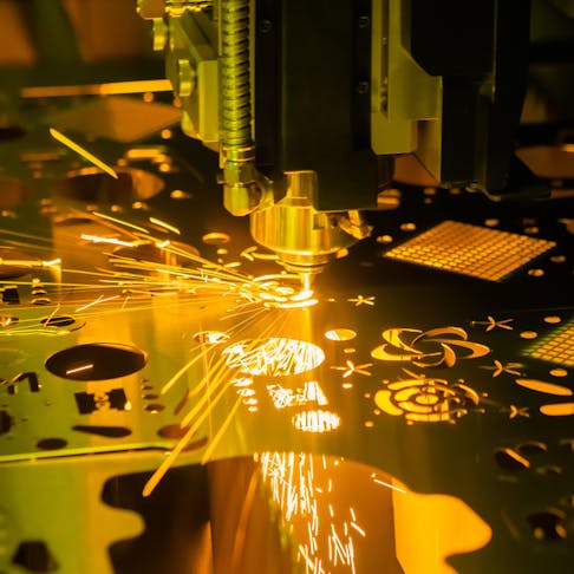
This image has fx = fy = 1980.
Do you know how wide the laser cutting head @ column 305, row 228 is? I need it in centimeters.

It's about 4.8 centimeters across.

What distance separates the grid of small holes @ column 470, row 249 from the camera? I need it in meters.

1.049 meters, roughly.

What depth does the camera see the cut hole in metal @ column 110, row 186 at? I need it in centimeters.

114.2 centimeters.

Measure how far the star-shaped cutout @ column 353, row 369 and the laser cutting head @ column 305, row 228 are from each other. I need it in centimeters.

Roughly 7.1 centimeters in a straight line.

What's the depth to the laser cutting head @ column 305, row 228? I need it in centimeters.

89.2 centimeters or so.

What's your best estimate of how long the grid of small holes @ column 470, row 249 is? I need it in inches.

About 3.4 inches, I think.

